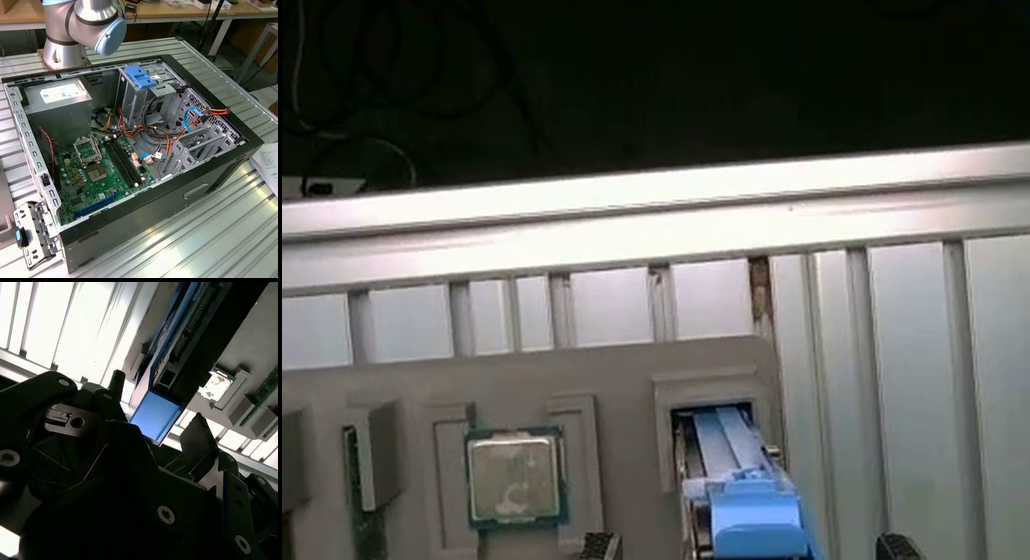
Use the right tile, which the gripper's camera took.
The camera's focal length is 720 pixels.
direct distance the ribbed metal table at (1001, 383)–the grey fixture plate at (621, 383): 154 millimetres
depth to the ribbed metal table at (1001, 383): 284 millimetres
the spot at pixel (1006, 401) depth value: 284 millimetres
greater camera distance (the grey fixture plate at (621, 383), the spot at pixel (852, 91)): The spot at pixel (852, 91)
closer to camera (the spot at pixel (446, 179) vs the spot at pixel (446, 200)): The spot at pixel (446, 200)
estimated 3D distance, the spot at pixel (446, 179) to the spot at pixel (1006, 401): 975 millimetres
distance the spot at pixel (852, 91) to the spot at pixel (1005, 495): 922 millimetres
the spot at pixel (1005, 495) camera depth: 284 millimetres
